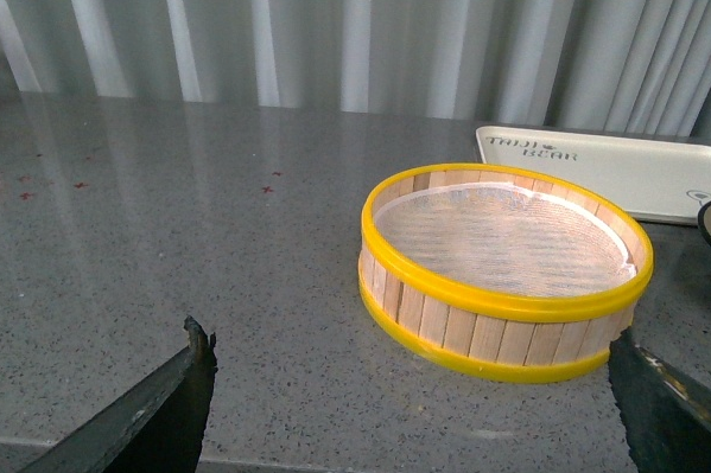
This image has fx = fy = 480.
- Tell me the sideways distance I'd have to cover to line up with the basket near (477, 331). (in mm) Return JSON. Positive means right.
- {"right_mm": 62}
